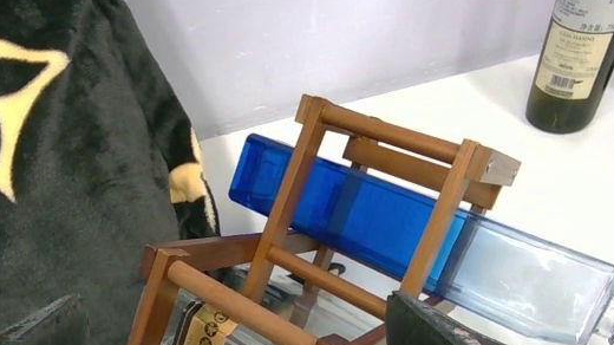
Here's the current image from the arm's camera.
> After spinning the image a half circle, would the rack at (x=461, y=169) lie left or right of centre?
Left.
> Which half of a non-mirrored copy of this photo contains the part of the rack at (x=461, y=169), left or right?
Right.
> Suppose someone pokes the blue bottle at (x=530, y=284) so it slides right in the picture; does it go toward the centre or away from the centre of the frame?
Away from the centre.
